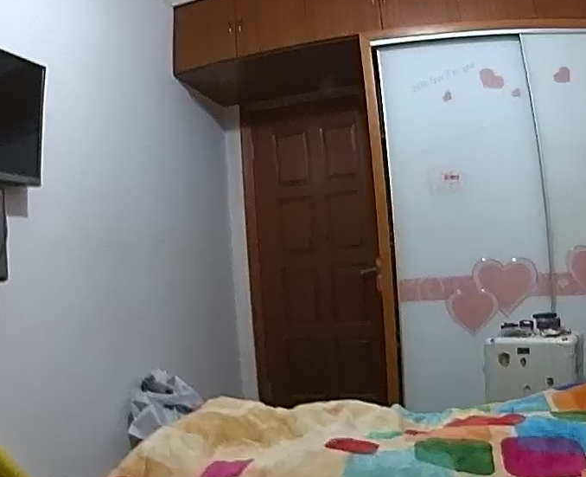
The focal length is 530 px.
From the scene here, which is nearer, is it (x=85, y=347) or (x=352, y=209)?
(x=85, y=347)

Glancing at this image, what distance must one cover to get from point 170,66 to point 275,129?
79.7cm

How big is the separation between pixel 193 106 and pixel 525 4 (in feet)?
6.029

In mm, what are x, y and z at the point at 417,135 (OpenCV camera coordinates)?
(557, -480, 2365)

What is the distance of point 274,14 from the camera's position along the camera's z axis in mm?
2599

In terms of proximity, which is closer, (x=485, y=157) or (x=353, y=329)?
(x=485, y=157)

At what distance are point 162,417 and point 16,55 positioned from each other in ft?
4.727

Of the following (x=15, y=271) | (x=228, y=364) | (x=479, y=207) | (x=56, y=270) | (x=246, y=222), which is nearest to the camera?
(x=15, y=271)

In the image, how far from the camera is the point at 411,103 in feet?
7.817

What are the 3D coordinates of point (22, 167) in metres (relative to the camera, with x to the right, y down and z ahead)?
(-0.864, -0.260, 1.561)

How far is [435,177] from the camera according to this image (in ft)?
7.628

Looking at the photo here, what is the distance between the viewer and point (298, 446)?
915 millimetres

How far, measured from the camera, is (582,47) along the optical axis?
83.34 inches

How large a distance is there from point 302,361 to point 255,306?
1.445ft

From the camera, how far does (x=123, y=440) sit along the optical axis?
1.962 metres

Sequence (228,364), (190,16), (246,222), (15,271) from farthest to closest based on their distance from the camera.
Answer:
(246,222)
(228,364)
(190,16)
(15,271)

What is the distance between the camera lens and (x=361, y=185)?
3.038 m

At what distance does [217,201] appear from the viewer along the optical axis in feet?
10.292

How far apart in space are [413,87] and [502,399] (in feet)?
4.708

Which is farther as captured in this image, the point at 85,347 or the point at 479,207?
the point at 479,207

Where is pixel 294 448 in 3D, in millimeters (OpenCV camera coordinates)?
(1, 373, 904)

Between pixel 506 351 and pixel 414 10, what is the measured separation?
1620 millimetres

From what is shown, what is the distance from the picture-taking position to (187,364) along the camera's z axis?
8.407 feet
